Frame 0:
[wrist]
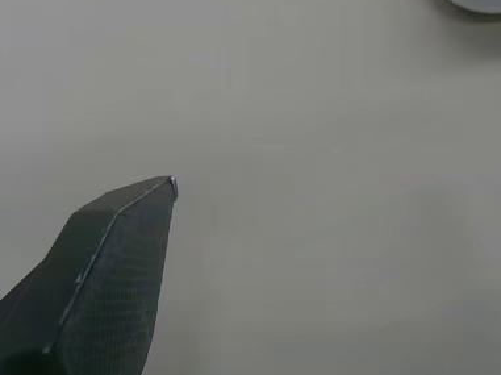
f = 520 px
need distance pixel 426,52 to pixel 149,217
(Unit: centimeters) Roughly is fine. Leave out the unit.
10
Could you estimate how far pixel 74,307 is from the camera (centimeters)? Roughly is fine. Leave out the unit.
6
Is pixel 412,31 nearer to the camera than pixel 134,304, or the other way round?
pixel 134,304
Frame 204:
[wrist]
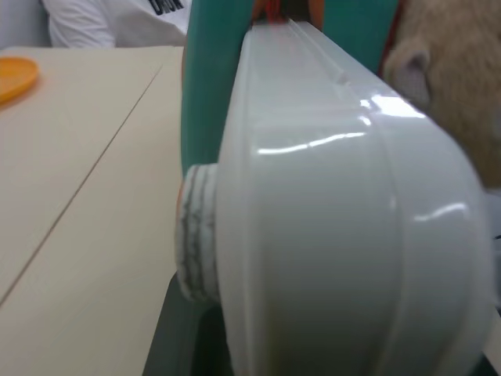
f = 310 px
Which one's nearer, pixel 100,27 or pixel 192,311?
pixel 192,311
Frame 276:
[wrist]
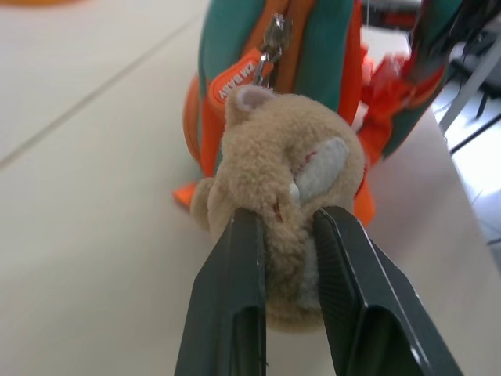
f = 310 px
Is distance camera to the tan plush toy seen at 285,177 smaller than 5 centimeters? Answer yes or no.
No.
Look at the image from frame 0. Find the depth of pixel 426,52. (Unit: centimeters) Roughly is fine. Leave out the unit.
15
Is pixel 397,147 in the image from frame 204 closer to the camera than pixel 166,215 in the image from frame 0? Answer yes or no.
Yes.
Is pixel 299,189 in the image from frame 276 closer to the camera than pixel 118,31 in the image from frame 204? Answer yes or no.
Yes.
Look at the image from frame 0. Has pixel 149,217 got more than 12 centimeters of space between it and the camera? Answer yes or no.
No.
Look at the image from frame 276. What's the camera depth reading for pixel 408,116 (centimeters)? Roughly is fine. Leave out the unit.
25
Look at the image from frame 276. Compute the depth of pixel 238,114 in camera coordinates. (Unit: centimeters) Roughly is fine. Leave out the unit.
10
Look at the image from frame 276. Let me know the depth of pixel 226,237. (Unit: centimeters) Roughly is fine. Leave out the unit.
7
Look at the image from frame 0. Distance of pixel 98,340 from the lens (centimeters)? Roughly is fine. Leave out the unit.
7
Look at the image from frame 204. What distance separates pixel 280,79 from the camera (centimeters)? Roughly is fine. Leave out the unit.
8
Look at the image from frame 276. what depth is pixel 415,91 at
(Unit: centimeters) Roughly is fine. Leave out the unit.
24
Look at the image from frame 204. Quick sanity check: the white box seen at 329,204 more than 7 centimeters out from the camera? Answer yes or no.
No.
